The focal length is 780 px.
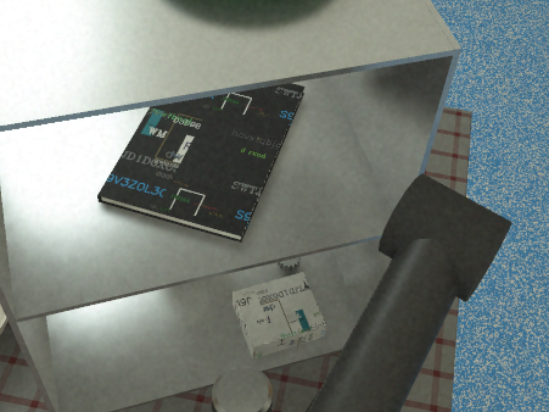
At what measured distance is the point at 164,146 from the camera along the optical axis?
72.8 cm

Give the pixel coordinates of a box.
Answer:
(278, 315)

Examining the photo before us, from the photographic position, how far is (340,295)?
897mm

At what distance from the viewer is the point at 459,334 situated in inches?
66.24

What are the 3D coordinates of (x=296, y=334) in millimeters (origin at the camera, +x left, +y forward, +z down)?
(-23, 835, 136)

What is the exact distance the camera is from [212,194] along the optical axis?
2.286ft

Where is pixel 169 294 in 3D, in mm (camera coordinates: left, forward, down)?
(117, 890, 99)

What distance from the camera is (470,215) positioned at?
483mm

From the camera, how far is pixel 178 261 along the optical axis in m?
0.67

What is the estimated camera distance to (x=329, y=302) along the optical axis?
0.89 m

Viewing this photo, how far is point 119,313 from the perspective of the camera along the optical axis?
0.87m
